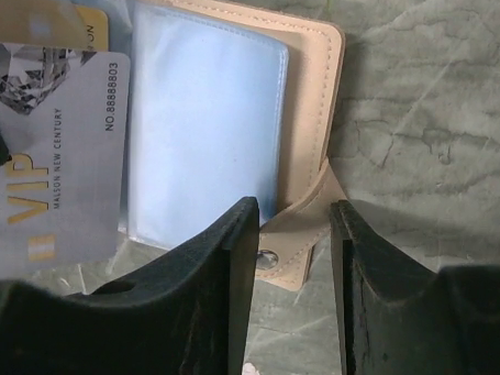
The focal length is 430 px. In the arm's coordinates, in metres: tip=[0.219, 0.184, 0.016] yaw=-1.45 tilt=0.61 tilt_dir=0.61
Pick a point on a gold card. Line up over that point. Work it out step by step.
Gold card: pixel (15, 17)
Spot straight below the gripper: (302, 203)
Gap right in the image ~ -0.108 m
Gap up in the image ~ 0.061 m
Image right, in the arm's axes = (cos(yaw), sin(yaw)) = (cos(-1.45), sin(-1.45)) = (0.121, -0.993)
Image up, in the arm's axes = (-sin(yaw), cos(yaw)) = (0.993, 0.121)
Move = gap right * image right + gap up * image up = -0.108 * (0.121, -0.993) + 0.061 * (0.993, 0.121) = (0.048, 0.115) m
Goal = tip + move = (0.219, 0.184) + (0.048, 0.115) = (0.267, 0.299) m
Distance to move = sqrt(0.048**2 + 0.115**2) = 0.125 m
Already lined up (within 0.02 m)? 0.125 >= 0.02, so no
